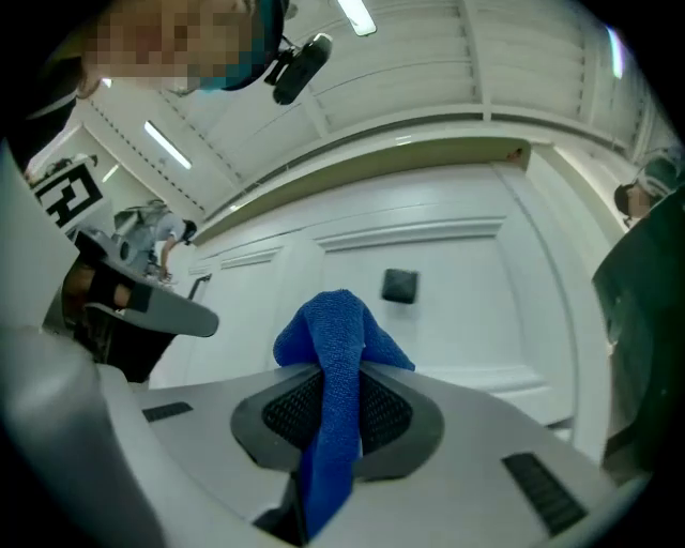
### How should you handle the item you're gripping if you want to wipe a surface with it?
Keep a firm grip on the cloth and press it gently against the surface as you wipe.

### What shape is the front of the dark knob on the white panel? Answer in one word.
Square

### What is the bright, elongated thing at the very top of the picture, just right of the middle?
A ceiling light

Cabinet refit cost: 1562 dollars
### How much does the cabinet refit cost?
The cabinet refit costs 1562 dollars.

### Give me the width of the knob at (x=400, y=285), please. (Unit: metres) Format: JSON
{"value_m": 0.029}

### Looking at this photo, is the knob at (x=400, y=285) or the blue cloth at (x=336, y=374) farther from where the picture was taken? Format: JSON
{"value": "knob"}

